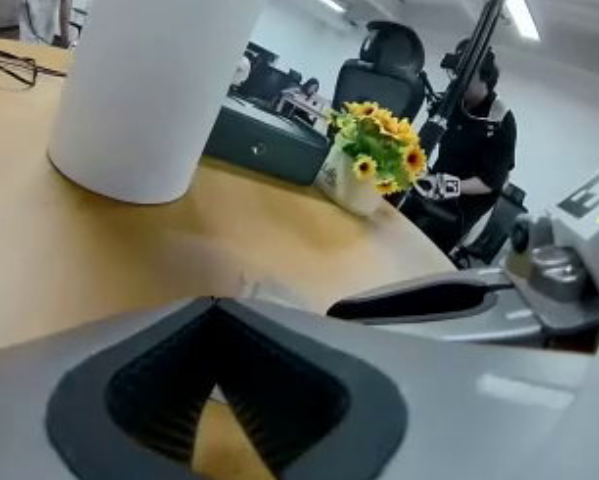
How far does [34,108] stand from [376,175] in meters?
0.455

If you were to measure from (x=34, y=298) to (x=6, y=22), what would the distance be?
489.9 cm

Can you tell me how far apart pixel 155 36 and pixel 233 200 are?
0.196 m

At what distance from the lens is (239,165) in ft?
1.304

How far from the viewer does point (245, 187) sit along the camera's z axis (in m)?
0.354

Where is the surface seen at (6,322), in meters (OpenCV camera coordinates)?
(-0.121, 0.047, 0.093)

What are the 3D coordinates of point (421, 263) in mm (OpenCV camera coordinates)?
(194, 42, 496)

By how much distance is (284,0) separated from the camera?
3.574 m

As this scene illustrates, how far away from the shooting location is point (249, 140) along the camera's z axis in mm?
376

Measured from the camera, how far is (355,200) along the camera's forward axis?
1.610ft

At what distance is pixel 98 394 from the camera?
0.073 m

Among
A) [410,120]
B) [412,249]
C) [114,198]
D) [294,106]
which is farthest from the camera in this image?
[294,106]

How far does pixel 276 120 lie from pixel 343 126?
0.355 ft

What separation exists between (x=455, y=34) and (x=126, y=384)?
15.133 ft

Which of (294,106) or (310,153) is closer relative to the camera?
(310,153)

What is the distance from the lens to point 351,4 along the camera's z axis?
3.847 metres

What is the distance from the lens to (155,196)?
0.209m

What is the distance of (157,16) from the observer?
12.2 centimetres

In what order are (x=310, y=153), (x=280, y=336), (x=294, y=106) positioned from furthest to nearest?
(x=294, y=106) > (x=310, y=153) > (x=280, y=336)

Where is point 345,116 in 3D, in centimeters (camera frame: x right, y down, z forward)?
(8.3, -19.6, 47.0)

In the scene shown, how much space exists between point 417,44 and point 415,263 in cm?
81.6

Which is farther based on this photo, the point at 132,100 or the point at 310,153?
the point at 310,153

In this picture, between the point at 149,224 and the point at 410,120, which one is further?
the point at 410,120
